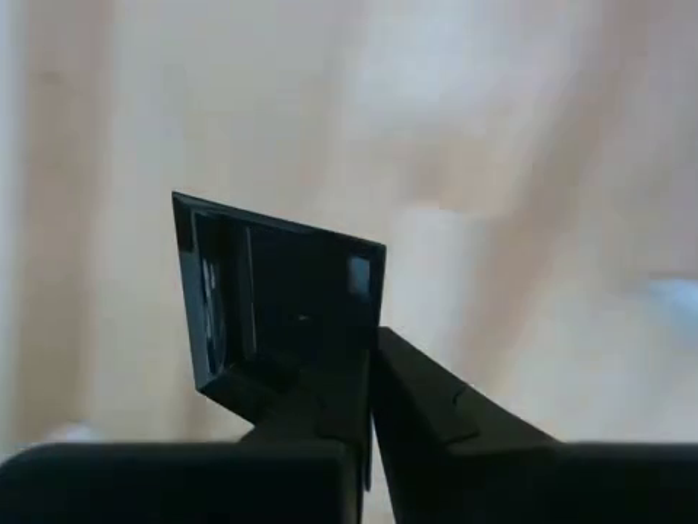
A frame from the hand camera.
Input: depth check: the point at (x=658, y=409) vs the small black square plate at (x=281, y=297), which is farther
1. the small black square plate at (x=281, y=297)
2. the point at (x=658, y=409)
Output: 2.
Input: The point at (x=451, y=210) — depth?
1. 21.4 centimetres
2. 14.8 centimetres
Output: 1.
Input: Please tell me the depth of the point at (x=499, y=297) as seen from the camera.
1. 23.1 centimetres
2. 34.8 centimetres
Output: 1.
